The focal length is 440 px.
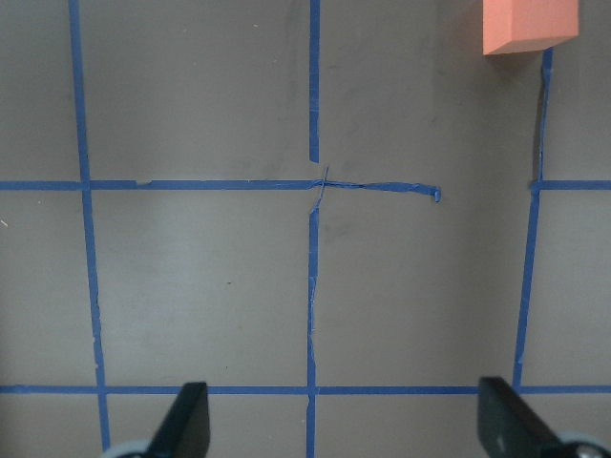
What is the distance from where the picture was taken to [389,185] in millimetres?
476

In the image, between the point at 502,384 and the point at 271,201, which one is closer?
the point at 502,384

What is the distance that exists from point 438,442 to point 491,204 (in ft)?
0.960

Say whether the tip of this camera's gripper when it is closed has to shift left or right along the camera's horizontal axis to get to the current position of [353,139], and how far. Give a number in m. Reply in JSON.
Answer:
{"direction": "right", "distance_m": 0.034}

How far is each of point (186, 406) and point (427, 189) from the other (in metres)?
0.396

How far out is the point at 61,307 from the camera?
50.2 cm

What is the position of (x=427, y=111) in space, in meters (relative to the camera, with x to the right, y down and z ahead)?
(0.121, -0.120, 0.461)

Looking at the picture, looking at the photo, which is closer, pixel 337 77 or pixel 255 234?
pixel 337 77

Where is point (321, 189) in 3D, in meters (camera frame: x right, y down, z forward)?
(0.011, -0.040, 0.477)

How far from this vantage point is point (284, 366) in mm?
515

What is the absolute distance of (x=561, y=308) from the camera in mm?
501

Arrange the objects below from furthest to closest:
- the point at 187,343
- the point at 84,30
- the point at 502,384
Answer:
the point at 187,343 → the point at 84,30 → the point at 502,384

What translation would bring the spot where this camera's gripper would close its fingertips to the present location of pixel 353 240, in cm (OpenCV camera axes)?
(3.6, -4.4, 32.7)

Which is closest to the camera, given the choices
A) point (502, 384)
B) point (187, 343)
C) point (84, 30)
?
point (502, 384)

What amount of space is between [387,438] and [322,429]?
7.9 centimetres

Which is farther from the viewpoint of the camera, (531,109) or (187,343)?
(187,343)

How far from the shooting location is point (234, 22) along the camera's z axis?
0.445 m

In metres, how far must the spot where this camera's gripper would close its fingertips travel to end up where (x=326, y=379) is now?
0.377

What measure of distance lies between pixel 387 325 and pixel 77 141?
393 mm

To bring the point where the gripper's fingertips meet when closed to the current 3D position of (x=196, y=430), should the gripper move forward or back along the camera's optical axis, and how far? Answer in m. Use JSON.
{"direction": "back", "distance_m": 0.031}

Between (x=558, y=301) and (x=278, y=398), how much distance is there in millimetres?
342

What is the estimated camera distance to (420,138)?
46.7 cm

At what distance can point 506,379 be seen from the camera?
0.516 metres

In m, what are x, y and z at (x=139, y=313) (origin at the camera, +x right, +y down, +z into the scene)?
(-0.196, 0.100, 0.503)

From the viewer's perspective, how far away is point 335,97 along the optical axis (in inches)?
18.07

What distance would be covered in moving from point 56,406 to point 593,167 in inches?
26.41

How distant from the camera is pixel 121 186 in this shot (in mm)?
476
